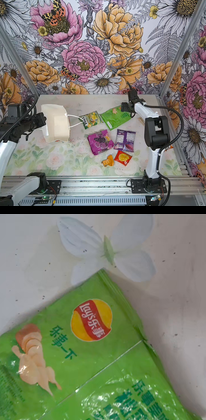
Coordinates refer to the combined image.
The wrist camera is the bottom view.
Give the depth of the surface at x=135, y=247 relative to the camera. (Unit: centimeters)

19.5 centimeters

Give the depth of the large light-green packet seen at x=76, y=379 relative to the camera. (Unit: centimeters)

17.3 centimeters

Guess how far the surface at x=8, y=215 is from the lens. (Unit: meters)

0.245 meters

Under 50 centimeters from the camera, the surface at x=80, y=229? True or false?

true

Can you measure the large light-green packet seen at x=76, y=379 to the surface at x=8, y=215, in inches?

7.7 inches

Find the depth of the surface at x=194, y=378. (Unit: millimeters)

162 millimeters

